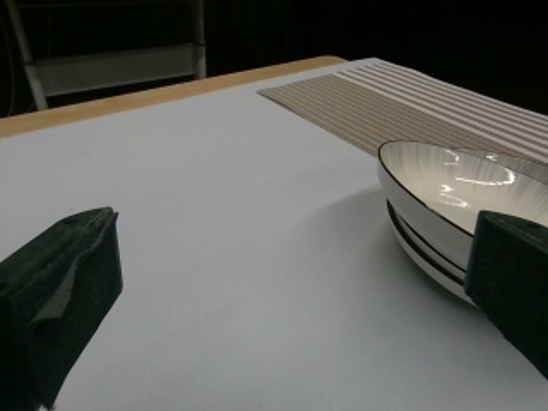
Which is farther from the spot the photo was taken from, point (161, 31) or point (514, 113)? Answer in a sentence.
Point (161, 31), it's more distant.

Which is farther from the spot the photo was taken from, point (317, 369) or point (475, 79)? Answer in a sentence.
Point (475, 79), it's more distant.

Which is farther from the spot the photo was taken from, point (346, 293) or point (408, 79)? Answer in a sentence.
Point (408, 79), it's more distant.

